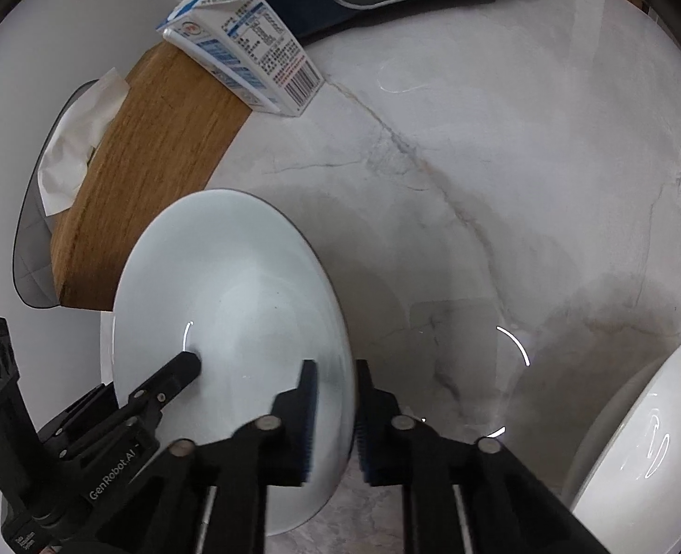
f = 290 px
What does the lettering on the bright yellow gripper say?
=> The gripper is black, not yellow, and its lettering reads "GenRobot.AI".
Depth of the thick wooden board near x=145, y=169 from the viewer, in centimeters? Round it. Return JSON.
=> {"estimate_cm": 17}
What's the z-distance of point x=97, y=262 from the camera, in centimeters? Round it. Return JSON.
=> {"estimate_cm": 17}
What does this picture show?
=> A black gripper is holding a white dish by its rim over a pale marble-patterned table.
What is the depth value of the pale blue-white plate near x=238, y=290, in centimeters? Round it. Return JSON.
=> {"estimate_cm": 15}
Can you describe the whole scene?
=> A glossy, light grey tabletop with marble veining fills most of the view, with a white dish tilted up in a gripper and another white dish partly visible at the lower right. At the upper left there is a printed carton beside a curved brown wooden piece, with some white tissue-like material behind it. A dark item is partly visible along the top edge.
